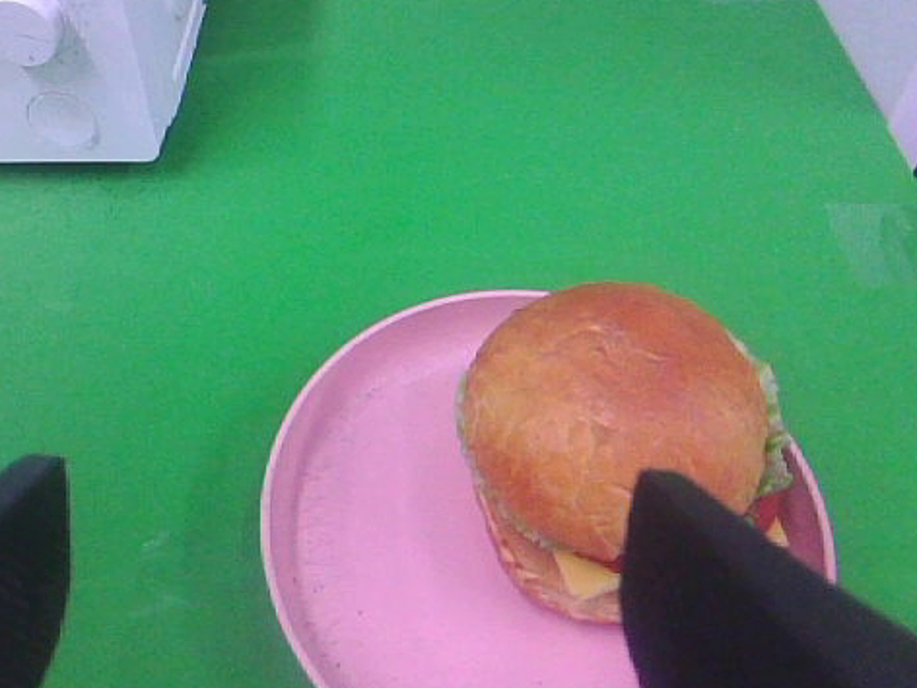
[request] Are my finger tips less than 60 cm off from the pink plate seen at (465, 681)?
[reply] yes
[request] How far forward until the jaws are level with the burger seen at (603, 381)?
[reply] 17.5 cm more.
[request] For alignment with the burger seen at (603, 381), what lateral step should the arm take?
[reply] It comes to 8.3 cm to the right.
